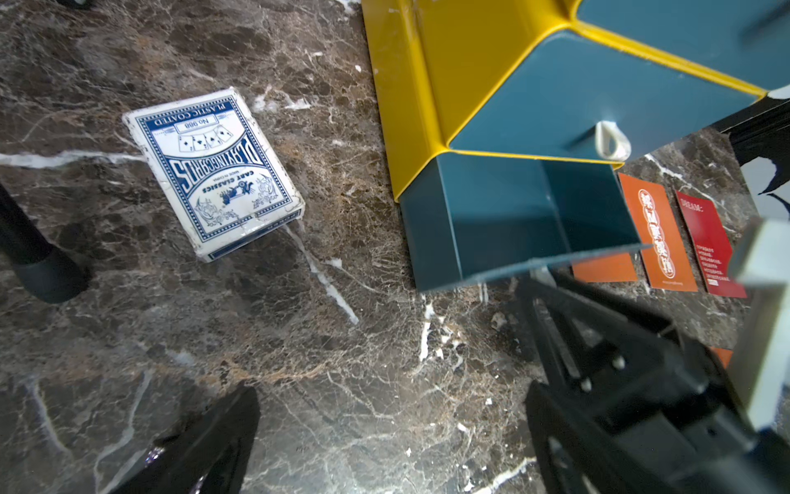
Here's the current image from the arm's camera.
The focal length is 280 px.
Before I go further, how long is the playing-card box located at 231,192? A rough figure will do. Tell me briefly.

It comes to about 9 cm.

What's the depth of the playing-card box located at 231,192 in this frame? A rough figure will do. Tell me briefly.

17 cm or so.

